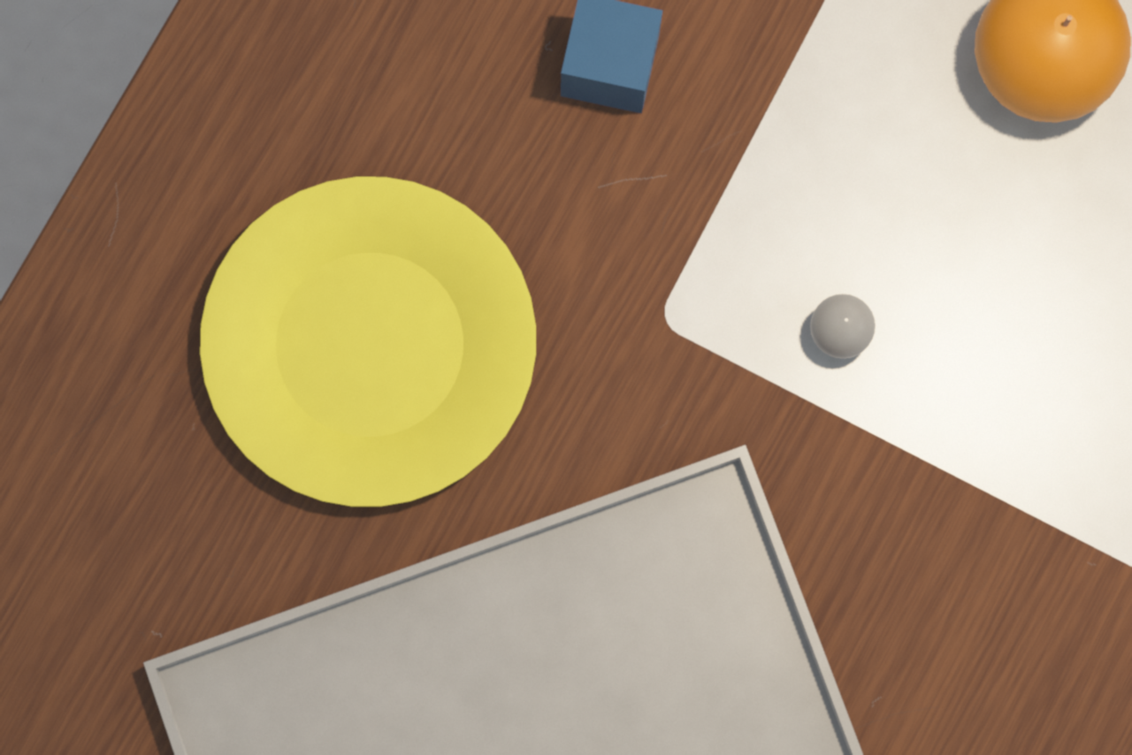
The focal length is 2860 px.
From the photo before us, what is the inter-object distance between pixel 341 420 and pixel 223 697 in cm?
14.4

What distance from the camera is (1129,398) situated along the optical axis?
1385 millimetres

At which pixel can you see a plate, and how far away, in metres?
(368,341), 1.382 metres

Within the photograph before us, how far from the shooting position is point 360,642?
1358 millimetres

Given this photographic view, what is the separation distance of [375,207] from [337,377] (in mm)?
84

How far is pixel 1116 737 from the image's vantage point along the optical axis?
1.357m

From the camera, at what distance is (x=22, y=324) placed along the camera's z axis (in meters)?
1.386

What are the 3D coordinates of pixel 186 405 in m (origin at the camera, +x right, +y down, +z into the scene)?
(-0.183, 0.013, 1.380)

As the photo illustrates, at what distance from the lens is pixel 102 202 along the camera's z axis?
1.397 metres

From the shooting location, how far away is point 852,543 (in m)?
1.372

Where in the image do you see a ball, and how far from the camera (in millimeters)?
[843, 325], 1358 millimeters

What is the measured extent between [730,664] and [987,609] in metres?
0.126

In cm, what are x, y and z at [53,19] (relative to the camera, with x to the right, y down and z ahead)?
(-37.5, -26.1, 208.9)

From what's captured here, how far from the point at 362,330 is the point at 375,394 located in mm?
32

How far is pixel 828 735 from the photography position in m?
1.353

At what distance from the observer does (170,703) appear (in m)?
1.352
